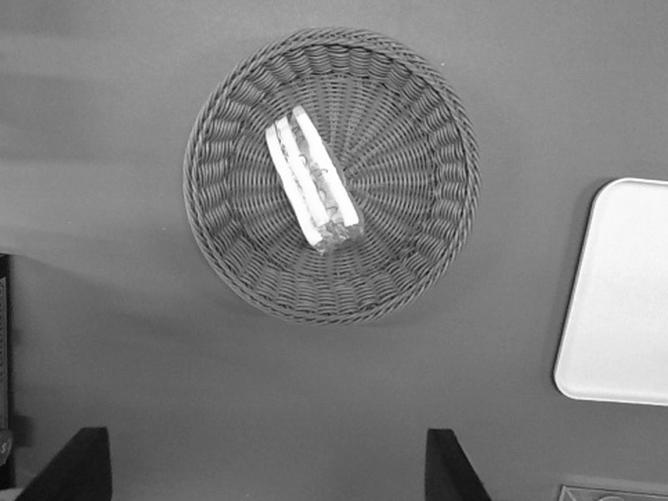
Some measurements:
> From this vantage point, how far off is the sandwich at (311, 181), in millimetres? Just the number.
483
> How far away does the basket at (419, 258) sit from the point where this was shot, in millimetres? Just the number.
573
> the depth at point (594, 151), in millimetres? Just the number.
590
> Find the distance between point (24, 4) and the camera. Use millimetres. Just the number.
525
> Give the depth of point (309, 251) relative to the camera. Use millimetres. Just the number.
583
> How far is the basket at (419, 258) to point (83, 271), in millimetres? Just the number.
373
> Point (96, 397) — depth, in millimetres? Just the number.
627
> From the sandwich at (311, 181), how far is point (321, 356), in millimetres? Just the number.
236
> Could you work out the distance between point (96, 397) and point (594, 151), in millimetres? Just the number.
633
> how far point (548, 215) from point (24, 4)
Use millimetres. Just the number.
588
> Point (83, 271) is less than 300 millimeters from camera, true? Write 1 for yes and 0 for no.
0
